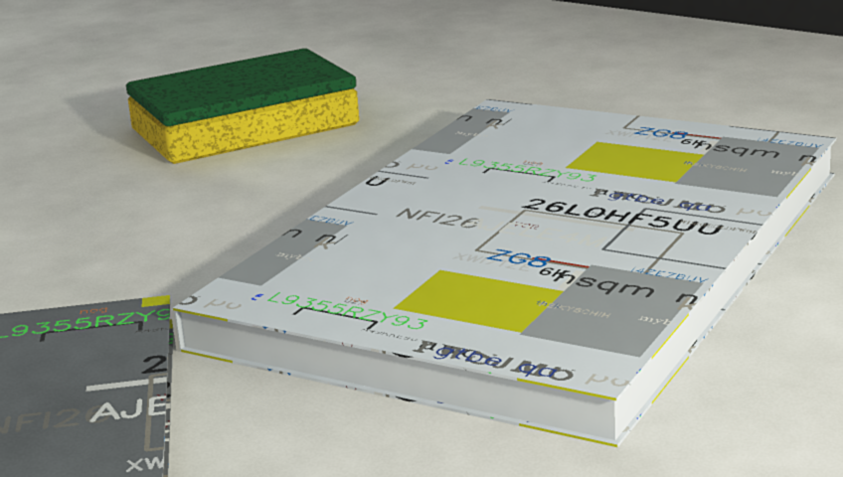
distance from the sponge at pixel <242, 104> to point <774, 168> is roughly 24.0 cm
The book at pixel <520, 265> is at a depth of 52.2 cm.
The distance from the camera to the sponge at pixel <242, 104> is 68.9 cm.
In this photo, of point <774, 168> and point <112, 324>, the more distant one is point <774, 168>.
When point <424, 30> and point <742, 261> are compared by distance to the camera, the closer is point <742, 261>.
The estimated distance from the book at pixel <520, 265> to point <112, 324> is 13.9 cm.
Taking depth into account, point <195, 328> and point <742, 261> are 18.9 cm apart.
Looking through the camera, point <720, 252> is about 52.2 cm away.
